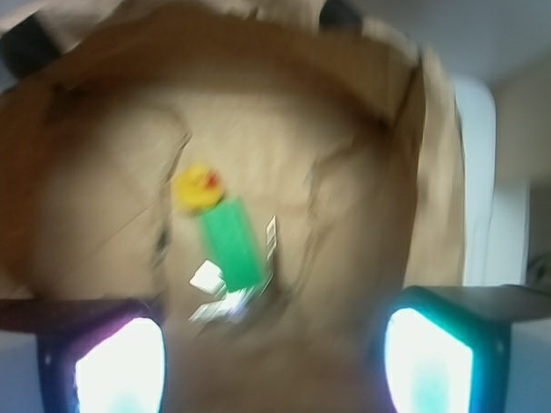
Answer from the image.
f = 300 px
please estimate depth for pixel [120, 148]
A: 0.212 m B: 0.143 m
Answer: A
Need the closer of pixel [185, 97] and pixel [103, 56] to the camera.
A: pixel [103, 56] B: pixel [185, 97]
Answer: A
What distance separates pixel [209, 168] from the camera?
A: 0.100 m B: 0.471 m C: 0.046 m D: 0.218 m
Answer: D
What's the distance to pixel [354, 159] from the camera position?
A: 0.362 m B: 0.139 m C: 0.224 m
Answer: C
